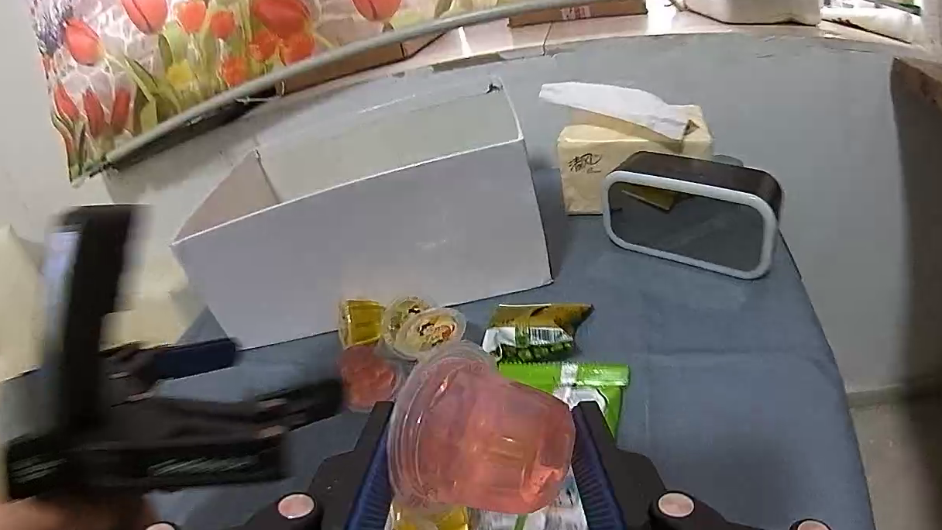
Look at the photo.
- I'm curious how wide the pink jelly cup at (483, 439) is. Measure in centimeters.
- The pink jelly cup at (483, 439): about 4.3 cm.
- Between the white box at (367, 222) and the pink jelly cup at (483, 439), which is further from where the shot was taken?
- The white box, it's more distant.
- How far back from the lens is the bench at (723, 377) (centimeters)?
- Depth: 25.7 cm.
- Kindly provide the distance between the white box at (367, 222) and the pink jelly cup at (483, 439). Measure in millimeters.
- The distance is about 248 mm.
